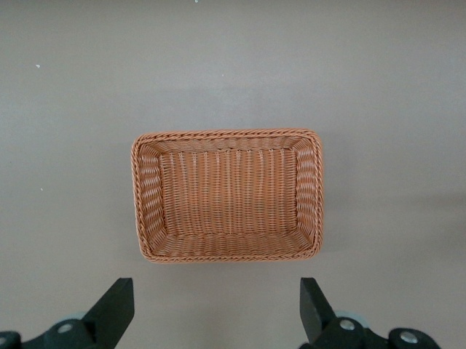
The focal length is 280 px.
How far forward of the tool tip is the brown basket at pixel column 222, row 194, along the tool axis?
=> approximately 40.9 centimeters
